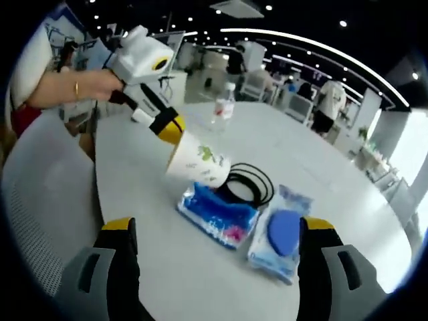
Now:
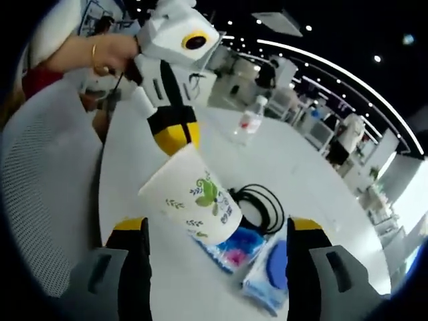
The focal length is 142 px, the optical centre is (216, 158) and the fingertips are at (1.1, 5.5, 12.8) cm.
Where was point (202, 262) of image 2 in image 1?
[205, 243]
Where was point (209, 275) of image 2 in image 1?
[212, 254]
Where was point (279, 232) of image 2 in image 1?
[272, 202]
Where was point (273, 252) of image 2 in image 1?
[270, 223]
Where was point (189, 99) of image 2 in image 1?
[167, 101]
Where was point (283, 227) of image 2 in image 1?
[275, 197]
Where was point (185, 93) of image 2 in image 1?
[164, 99]
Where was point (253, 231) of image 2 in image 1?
[245, 204]
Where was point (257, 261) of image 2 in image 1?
[256, 234]
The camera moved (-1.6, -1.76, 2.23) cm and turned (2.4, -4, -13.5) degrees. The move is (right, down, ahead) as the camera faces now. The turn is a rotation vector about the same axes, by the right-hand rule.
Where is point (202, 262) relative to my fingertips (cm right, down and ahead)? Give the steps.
Match in image 1: (205, 243)
Lens distortion: too large to triangulate
Estimated depth: about 17.0 cm
Right of the camera: about -2.0 cm
Down from the camera: about 15.6 cm
Offset = (right, down, depth) - fingertips = (-2.0, 15.6, 17.0) - (1.1, 5.5, 12.8) = (-3.1, 10.1, 4.2) cm
Between the fingers? no
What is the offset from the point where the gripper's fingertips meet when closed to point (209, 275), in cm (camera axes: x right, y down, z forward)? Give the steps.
Match in image 1: (212, 254)
Lens distortion: too large to triangulate
Estimated depth: about 15.6 cm
Right of the camera: about -1.0 cm
Down from the camera: about 17.3 cm
Offset = (right, down, depth) - fingertips = (-1.0, 17.3, 15.6) - (1.1, 5.5, 12.8) = (-2.1, 11.8, 2.8) cm
Between the fingers? no
